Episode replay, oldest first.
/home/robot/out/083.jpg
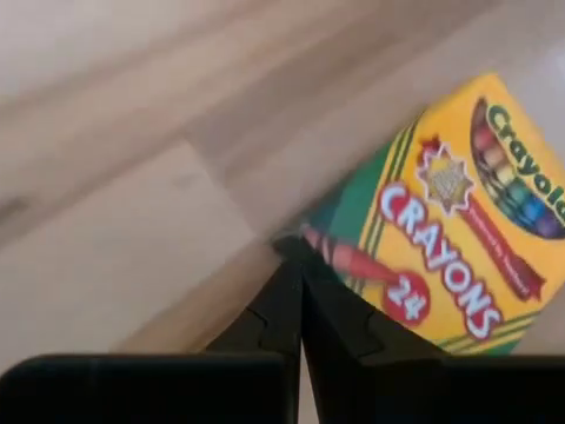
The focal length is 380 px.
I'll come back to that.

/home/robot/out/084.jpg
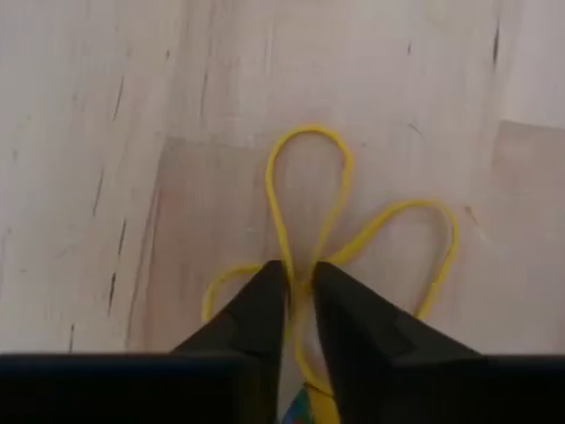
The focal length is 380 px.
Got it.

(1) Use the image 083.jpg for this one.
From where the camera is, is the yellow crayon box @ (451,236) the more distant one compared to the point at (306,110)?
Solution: No
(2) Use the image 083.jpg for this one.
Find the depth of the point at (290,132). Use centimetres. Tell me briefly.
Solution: Looks like 13.7 centimetres.
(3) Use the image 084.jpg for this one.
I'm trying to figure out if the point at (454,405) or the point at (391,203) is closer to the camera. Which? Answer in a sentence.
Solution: That would be the point at (454,405).
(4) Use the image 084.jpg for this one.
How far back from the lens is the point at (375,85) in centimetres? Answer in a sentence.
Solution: The point at (375,85) sits about 10.5 centimetres away.
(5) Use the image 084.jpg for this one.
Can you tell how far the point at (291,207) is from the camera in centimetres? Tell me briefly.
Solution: About 10.7 centimetres from the camera.
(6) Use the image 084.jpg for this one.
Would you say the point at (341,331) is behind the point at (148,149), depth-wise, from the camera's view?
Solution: No
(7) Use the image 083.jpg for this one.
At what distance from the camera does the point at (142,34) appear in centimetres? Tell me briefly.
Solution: Roughly 12.7 centimetres.
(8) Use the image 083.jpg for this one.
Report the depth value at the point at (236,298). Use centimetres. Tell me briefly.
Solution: Roughly 12.2 centimetres from the viewpoint.
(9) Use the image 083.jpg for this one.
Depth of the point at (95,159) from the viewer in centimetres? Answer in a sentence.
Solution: It's roughly 11.6 centimetres from the lens.
